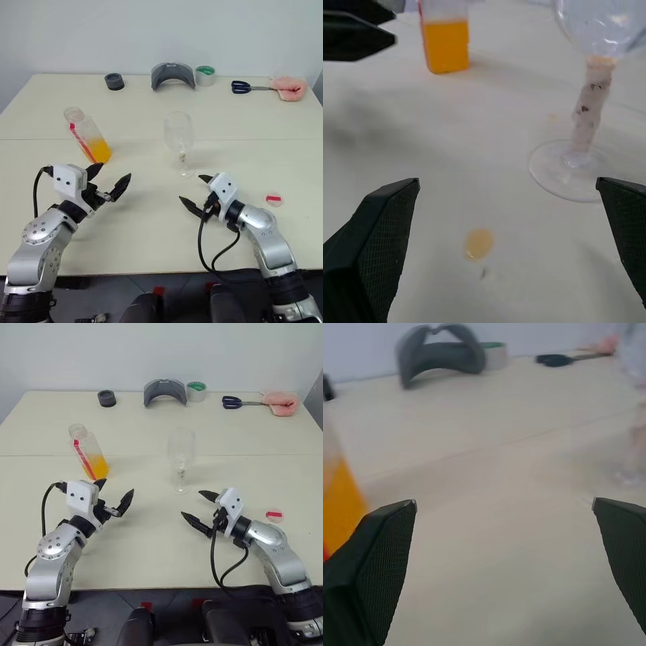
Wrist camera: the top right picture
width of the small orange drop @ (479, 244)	16 millimeters
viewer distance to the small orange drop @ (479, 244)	159 millimeters
